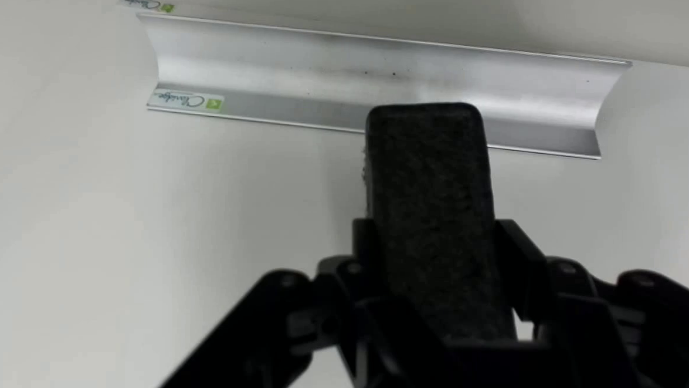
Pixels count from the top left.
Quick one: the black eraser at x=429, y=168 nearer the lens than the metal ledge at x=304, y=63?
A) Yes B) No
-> A
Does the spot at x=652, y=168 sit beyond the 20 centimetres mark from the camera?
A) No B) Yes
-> B
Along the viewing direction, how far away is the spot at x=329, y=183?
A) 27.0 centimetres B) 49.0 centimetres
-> A
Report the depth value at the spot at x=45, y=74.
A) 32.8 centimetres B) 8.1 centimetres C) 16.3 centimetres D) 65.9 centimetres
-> A
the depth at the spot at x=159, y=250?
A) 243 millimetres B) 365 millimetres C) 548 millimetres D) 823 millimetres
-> A
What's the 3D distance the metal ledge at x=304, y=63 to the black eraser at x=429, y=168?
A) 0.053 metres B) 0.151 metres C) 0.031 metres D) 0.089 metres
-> B
